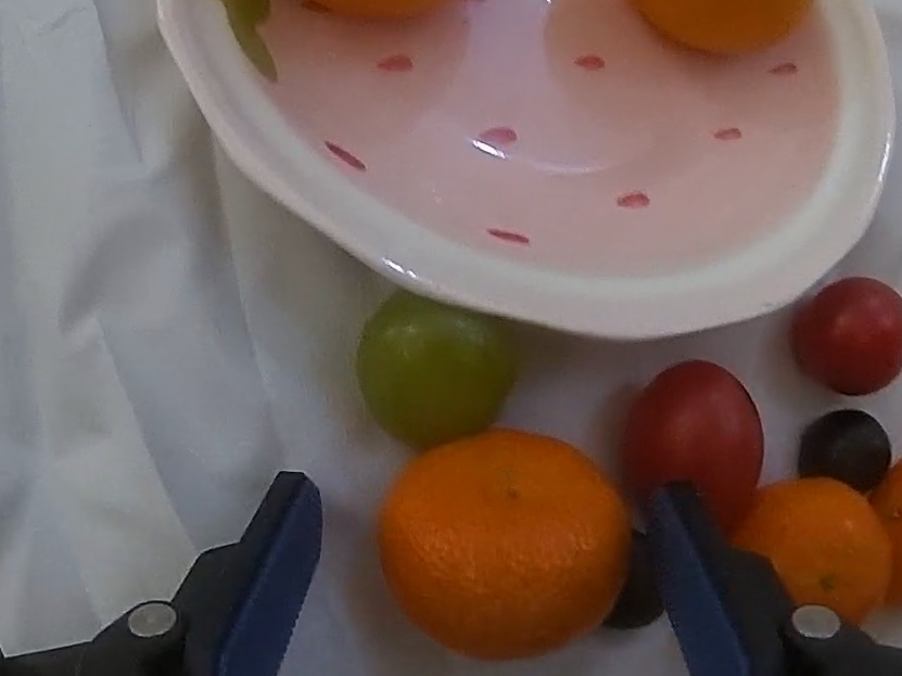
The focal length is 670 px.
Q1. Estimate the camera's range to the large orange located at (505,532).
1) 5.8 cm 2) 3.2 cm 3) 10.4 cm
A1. 3

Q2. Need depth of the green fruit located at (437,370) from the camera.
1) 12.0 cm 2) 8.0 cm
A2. 1

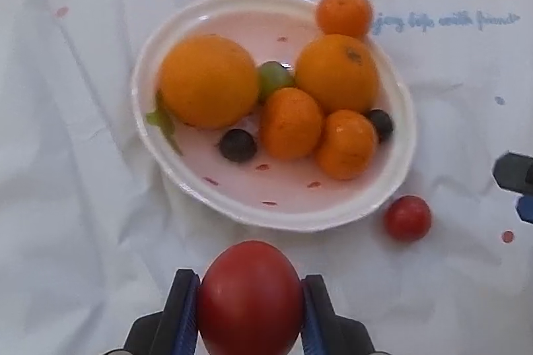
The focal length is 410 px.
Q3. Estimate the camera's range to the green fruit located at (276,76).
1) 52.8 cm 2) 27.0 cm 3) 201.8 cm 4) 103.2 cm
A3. 2

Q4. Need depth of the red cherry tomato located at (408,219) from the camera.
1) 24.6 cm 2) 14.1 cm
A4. 1

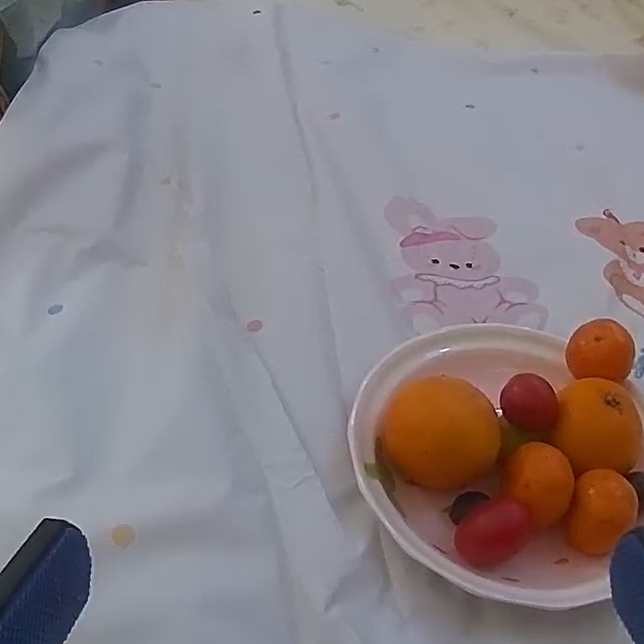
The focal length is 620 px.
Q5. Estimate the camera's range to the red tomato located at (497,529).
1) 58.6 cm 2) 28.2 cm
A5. 2

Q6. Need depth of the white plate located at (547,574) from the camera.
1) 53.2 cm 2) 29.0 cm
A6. 2

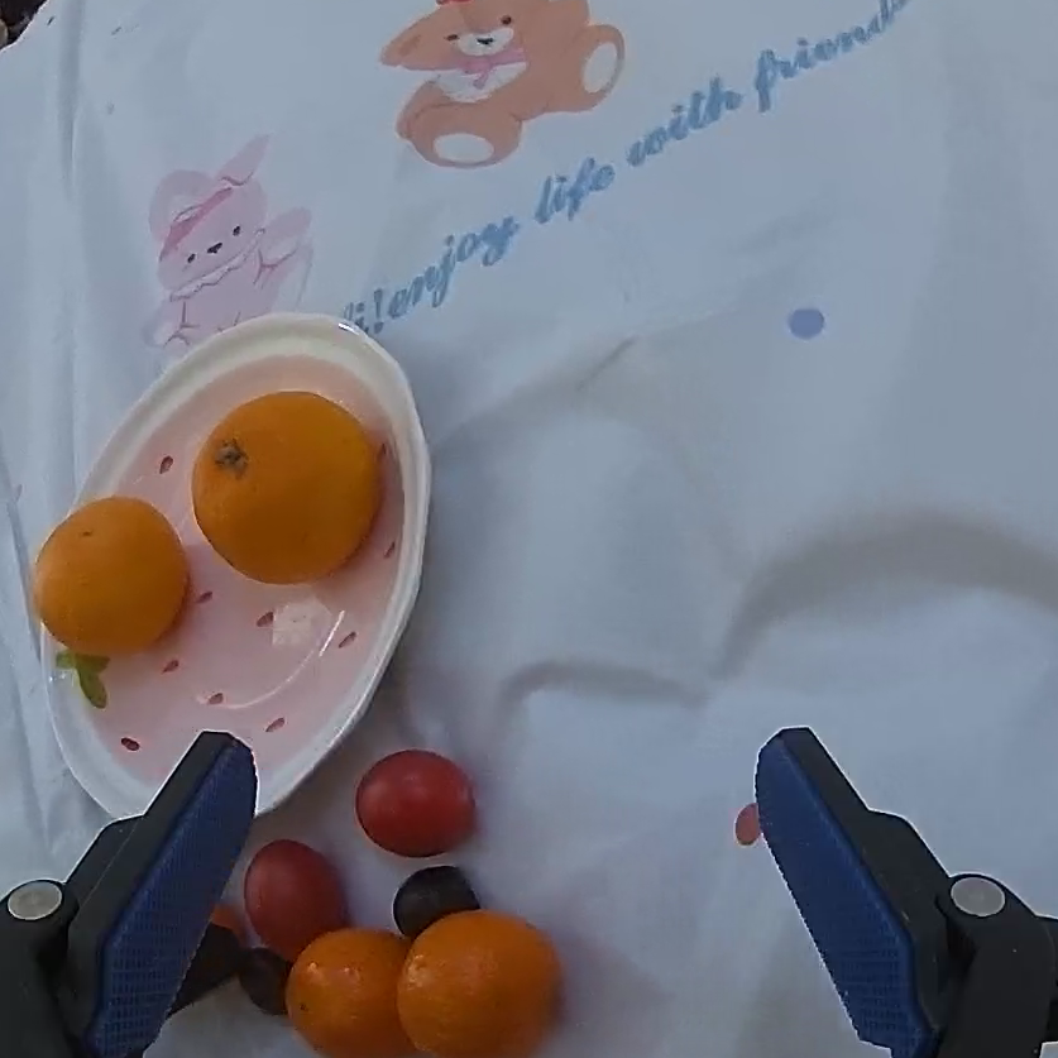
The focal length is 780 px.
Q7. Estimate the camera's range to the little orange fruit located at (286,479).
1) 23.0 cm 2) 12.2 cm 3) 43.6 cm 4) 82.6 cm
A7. 1

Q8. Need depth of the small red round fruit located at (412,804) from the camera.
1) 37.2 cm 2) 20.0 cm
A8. 2

